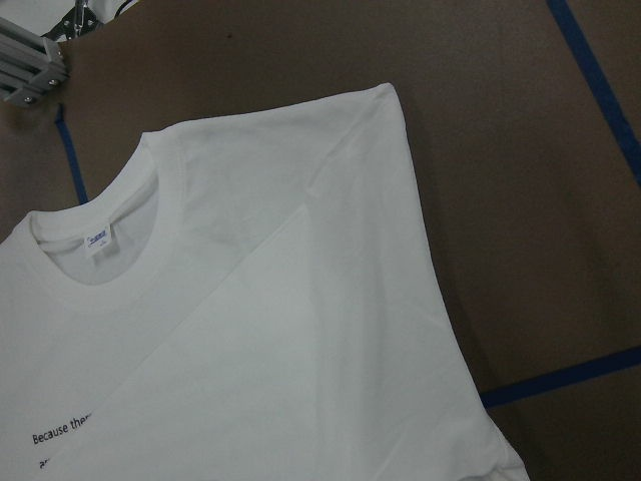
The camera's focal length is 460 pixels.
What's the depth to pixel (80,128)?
42.3 cm.
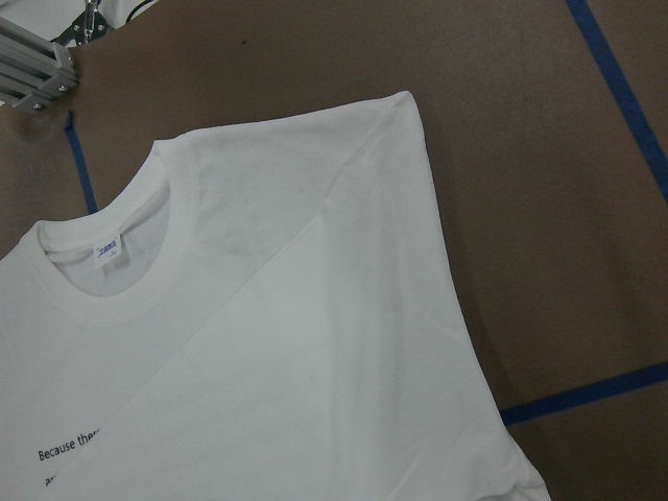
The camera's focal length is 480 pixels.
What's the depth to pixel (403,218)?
32.3 cm.
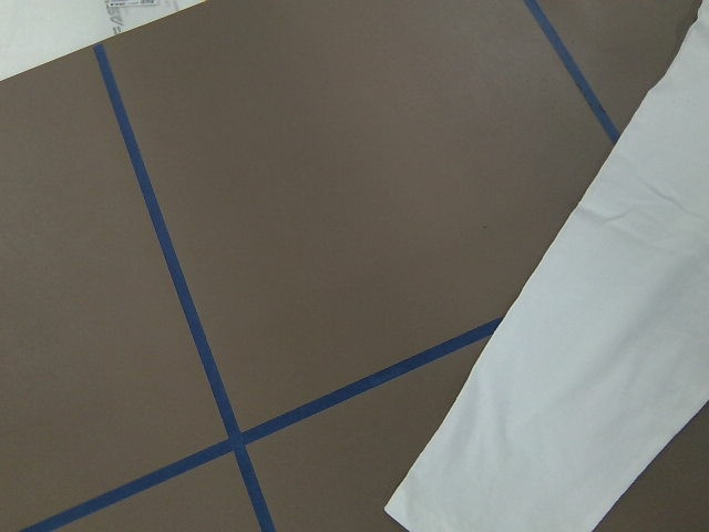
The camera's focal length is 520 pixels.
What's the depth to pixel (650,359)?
40.9 cm.
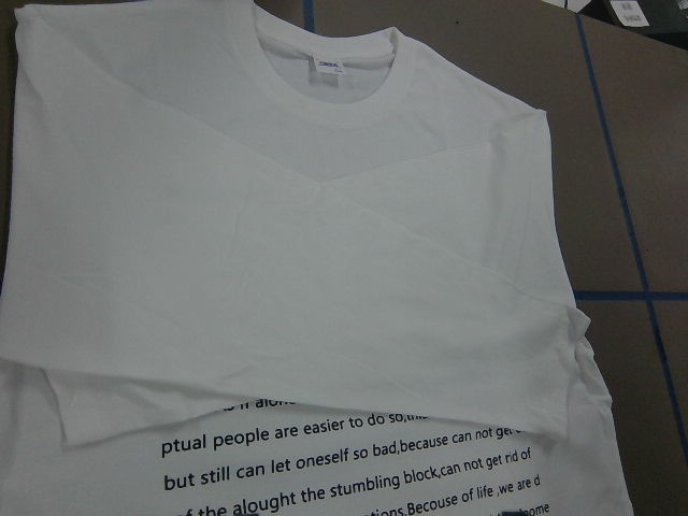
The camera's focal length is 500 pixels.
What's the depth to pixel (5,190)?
33.3 cm.
